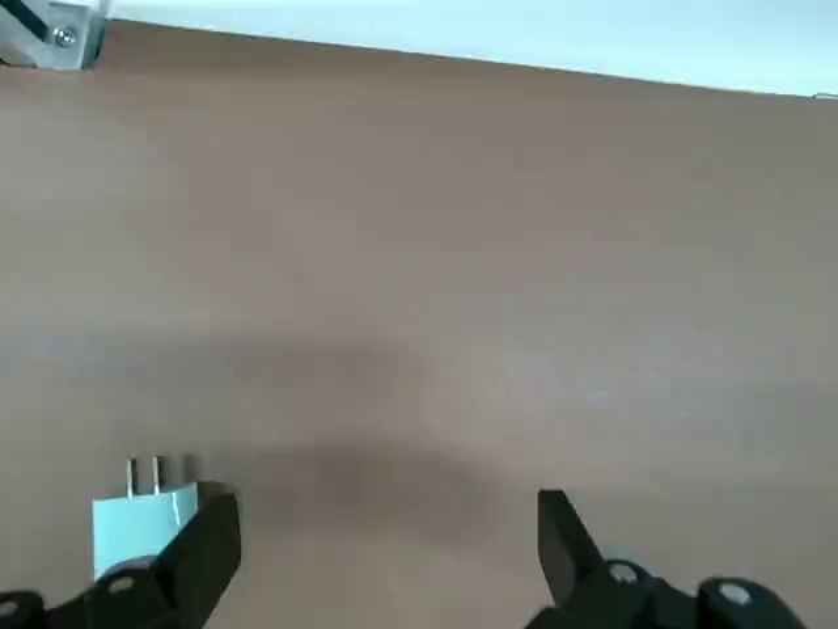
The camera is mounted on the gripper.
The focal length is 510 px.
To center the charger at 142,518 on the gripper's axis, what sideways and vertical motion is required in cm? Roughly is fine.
Left by 12 cm, then down by 5 cm
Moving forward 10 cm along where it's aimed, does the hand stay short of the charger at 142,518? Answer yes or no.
No
